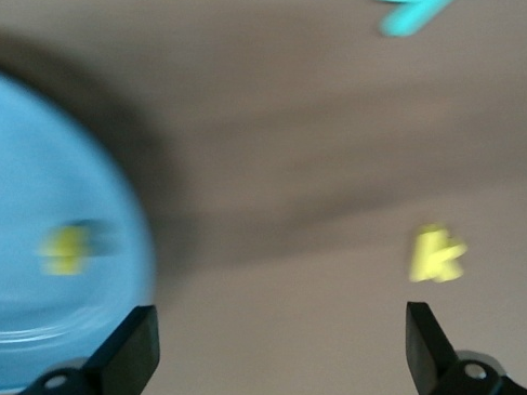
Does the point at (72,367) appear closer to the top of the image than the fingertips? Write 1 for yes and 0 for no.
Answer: 0.
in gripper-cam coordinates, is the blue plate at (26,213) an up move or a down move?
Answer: Go up.
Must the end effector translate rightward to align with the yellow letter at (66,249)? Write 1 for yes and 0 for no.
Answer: 0
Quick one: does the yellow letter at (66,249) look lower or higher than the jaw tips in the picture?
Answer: In the picture, the yellow letter at (66,249) appears higher than the jaw tips.
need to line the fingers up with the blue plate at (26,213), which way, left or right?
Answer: Easy: left.
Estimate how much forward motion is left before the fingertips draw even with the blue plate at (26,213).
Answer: Still 0.048 metres.
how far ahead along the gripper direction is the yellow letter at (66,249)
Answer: Estimated 0.048 metres.
